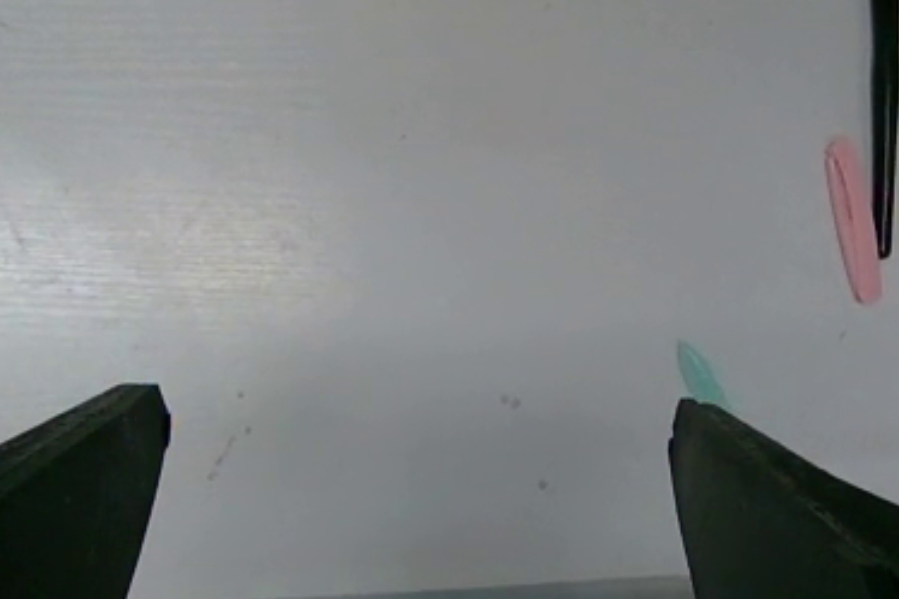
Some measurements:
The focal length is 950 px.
If someone looks at a mirrored copy of this photo, which side, left or right, should they search for the brushes?
Answer:
left
Is it true or false that the brushes lies on the side of the teal stick seen at [703, 374] opposite the left?
Answer:
true
If the teal stick seen at [703, 374] should be pushed toward the pink stick seen at [852, 220], do the fingers go on its right or left side in the camera image?
Answer:
left
Were the photo printed and hung upside down on a wall, which of the brushes or the pink stick seen at [852, 220] would be seen nearer the ceiling?
Answer:
the pink stick
